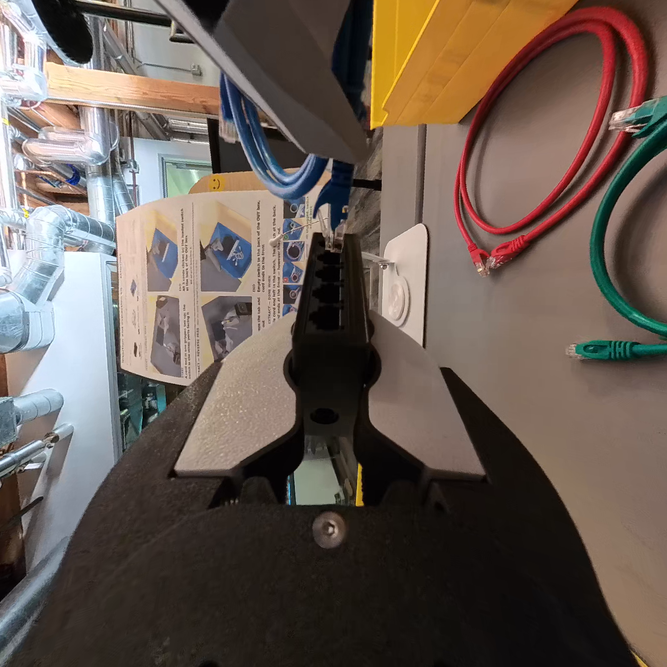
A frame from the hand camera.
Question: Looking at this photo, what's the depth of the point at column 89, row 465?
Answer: About 98.1in.

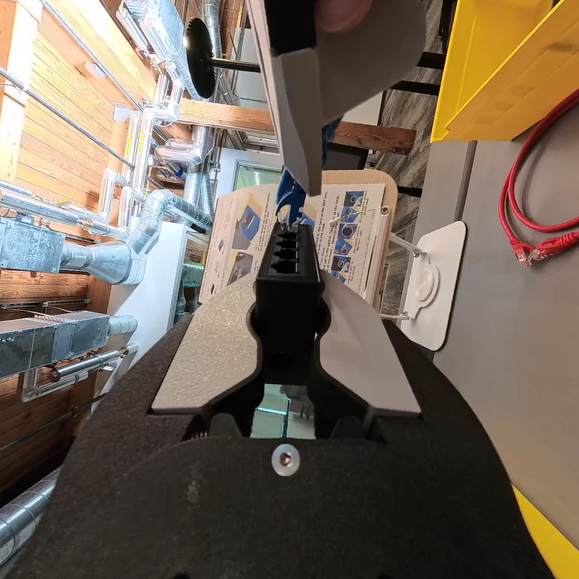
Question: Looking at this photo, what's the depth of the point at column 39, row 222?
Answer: About 81.9in.

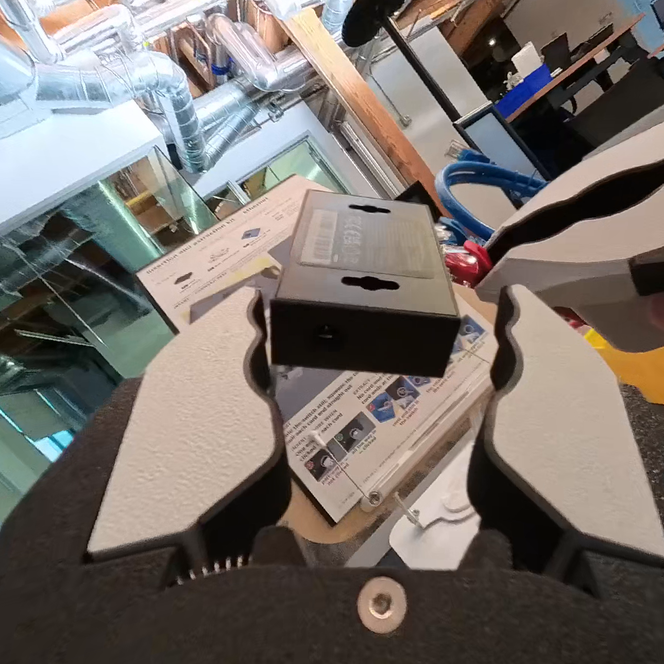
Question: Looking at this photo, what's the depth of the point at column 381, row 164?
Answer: About 190.3in.

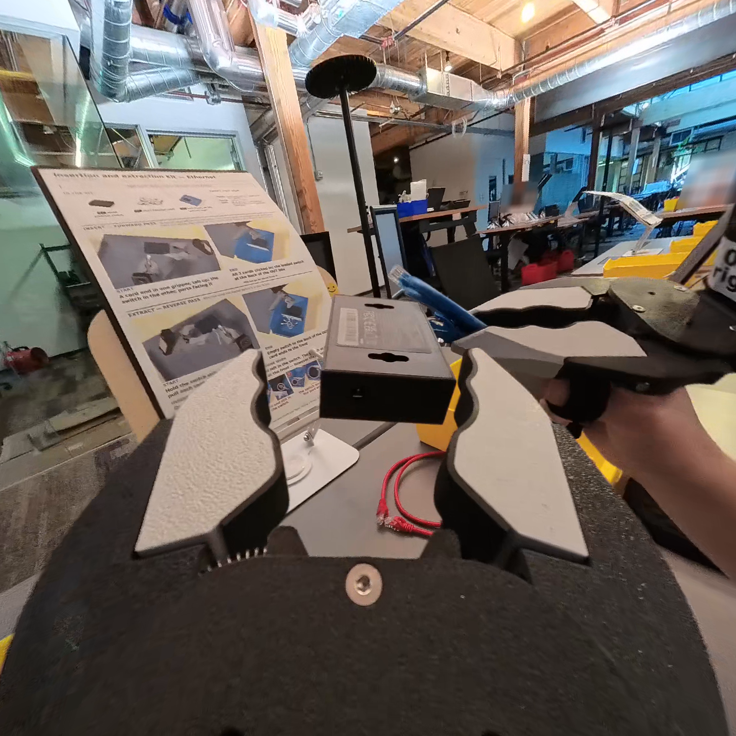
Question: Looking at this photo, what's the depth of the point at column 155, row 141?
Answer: About 133.0in.

